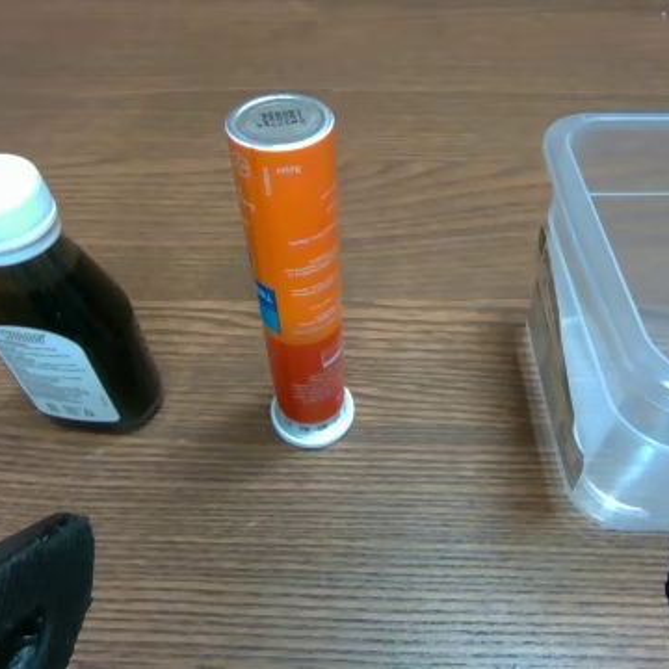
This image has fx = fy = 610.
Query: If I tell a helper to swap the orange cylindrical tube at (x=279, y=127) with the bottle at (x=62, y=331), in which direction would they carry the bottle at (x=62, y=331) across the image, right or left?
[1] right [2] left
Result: [1] right
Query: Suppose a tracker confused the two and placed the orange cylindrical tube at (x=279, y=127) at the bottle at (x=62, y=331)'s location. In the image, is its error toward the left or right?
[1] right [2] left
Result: [2] left
